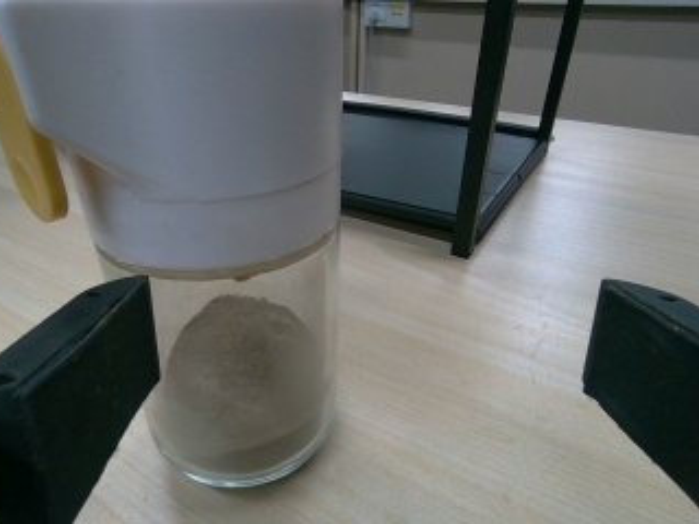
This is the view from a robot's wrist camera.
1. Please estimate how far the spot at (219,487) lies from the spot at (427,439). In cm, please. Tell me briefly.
About 6.4 cm apart.
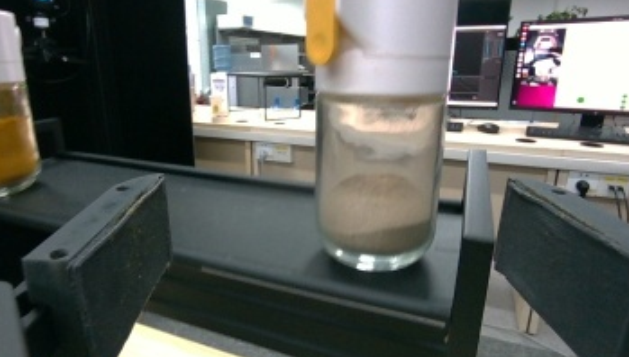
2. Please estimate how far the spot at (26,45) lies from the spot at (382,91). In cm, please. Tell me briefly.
About 147.0 cm apart.
